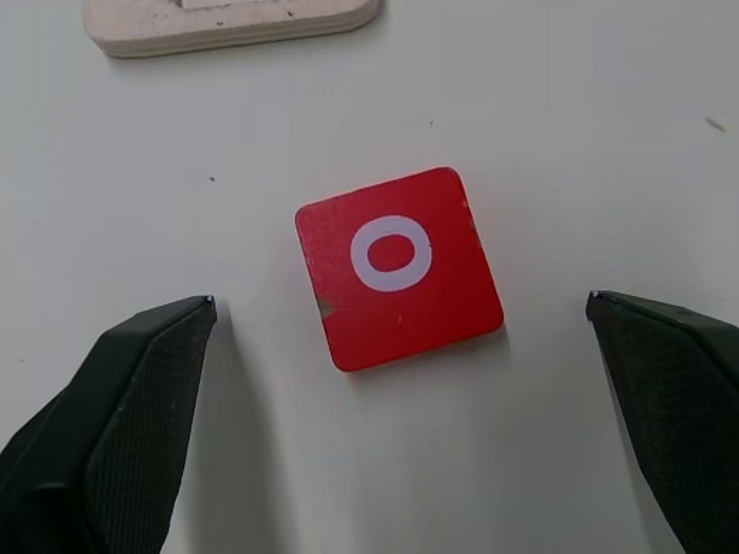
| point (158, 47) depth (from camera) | 111 millimetres |
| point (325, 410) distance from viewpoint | 105 millimetres |
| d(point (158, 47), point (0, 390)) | 75 millimetres |
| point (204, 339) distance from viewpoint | 92 millimetres |
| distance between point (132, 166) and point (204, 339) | 43 millimetres |
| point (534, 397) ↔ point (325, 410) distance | 39 millimetres |
